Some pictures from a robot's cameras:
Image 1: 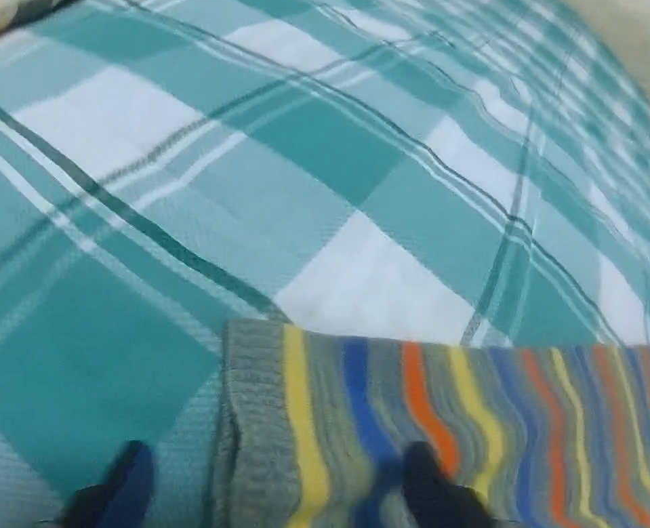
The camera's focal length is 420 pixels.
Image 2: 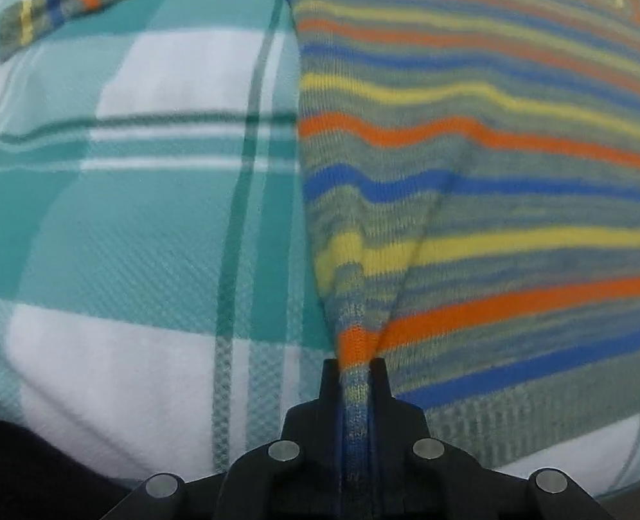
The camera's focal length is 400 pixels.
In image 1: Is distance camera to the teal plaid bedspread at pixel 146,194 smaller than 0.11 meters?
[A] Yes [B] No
[B] No
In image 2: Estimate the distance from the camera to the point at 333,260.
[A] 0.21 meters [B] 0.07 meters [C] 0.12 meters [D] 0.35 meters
[C] 0.12 meters
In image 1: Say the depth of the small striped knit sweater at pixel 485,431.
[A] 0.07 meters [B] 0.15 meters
[B] 0.15 meters
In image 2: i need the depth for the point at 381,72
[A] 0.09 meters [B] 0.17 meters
[B] 0.17 meters
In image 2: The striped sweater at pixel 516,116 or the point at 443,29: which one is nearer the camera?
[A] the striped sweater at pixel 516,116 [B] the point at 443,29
[A] the striped sweater at pixel 516,116
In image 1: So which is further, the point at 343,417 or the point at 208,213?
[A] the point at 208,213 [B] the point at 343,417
[A] the point at 208,213
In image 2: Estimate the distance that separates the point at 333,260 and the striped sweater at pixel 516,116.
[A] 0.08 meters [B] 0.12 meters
[B] 0.12 meters
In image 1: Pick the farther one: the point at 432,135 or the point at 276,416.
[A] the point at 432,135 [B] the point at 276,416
[A] the point at 432,135
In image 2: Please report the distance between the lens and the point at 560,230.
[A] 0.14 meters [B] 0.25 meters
[A] 0.14 meters
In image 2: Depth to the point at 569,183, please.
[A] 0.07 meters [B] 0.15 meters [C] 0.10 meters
[B] 0.15 meters
